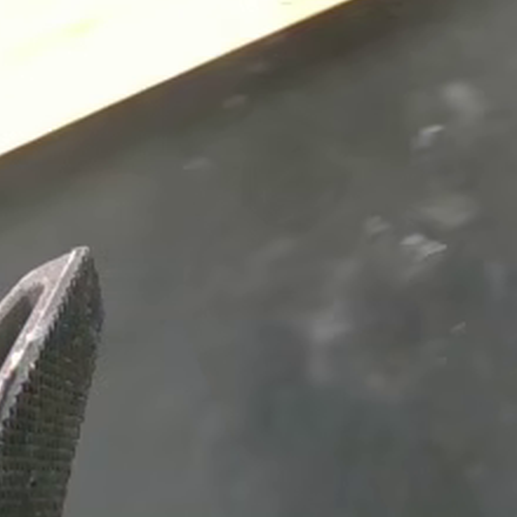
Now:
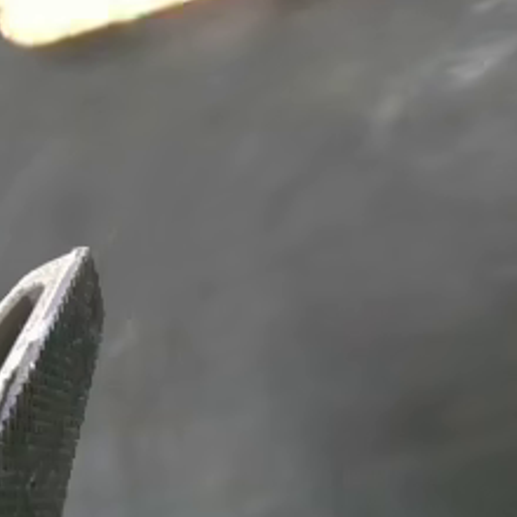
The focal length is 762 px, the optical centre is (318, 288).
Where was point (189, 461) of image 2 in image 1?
out of view
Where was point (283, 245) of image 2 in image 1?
out of view
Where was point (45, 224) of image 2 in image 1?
out of view
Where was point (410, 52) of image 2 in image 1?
[335, 222]
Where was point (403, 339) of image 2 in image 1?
out of view
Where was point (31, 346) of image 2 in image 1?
on the gripper
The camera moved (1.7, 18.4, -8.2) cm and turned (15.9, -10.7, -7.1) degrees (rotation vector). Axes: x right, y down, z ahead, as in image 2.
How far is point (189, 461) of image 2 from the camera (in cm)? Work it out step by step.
In image 1: out of view, so can't triangulate
Depth by eye ≈ 29.8 cm
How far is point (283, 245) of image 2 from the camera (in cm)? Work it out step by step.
In image 1: out of view, so can't triangulate
Depth by eye ≈ 34.0 cm
